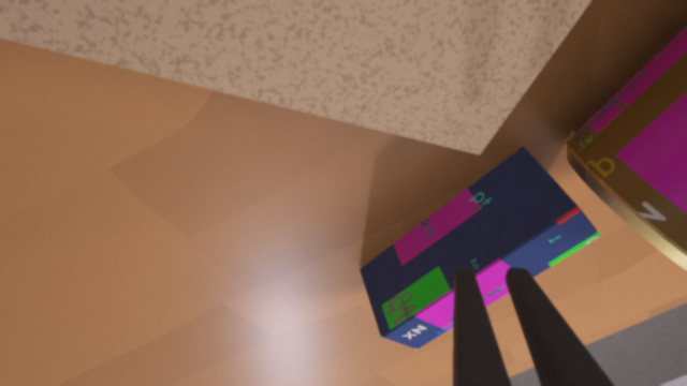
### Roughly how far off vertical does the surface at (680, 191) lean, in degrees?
28 degrees

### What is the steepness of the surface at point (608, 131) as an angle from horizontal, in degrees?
71 degrees

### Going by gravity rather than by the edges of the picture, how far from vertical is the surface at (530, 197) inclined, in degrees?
0 degrees

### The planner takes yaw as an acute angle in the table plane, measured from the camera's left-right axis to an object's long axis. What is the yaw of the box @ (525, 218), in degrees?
43 degrees

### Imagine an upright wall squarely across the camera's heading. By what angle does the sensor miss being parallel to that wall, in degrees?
45 degrees

